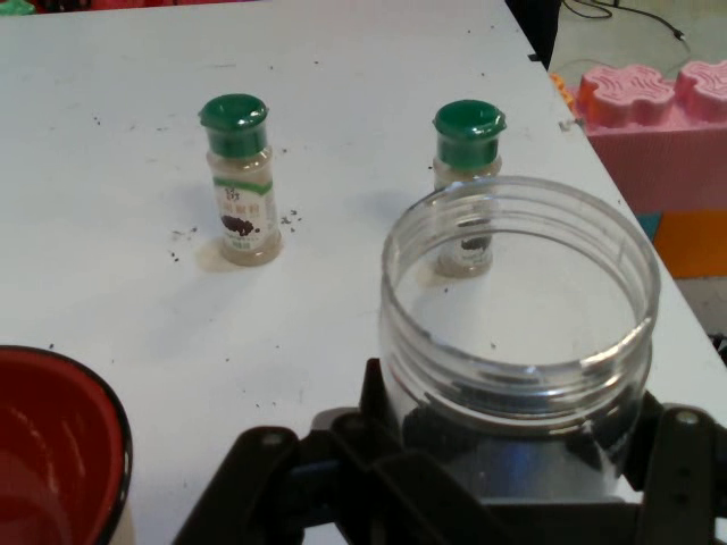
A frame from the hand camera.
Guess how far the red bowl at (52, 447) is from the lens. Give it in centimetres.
31.7
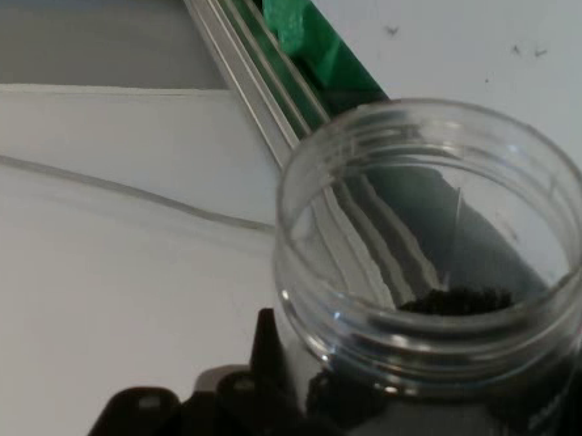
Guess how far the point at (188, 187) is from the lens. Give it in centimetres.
77.5
